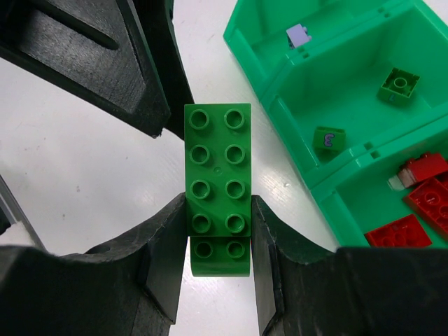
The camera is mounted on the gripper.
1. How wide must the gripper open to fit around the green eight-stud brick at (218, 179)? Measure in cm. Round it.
3 centimeters wide.
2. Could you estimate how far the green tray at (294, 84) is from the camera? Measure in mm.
It's roughly 298 millimeters from the lens.
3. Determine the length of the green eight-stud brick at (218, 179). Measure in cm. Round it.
That's around 8 centimeters.
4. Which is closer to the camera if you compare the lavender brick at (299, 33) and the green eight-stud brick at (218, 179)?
The green eight-stud brick is nearer.
